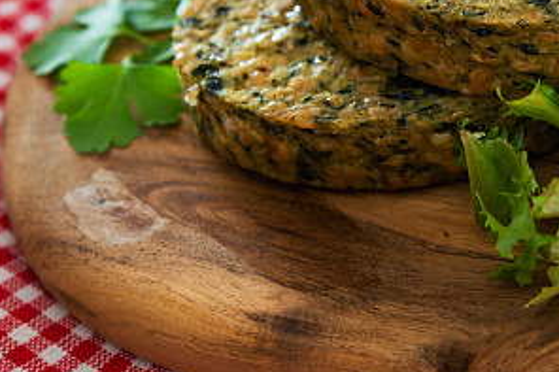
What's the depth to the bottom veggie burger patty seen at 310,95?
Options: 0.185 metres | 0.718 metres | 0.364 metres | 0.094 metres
0.364 metres
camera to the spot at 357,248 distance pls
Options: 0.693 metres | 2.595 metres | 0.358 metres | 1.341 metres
0.358 metres
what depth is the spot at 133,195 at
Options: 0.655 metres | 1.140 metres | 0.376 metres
0.376 metres
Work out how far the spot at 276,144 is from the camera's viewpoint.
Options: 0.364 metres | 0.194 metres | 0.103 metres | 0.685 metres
0.364 metres
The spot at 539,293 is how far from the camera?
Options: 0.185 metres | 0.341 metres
0.341 metres
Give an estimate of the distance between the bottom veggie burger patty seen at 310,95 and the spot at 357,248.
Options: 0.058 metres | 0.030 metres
0.030 metres
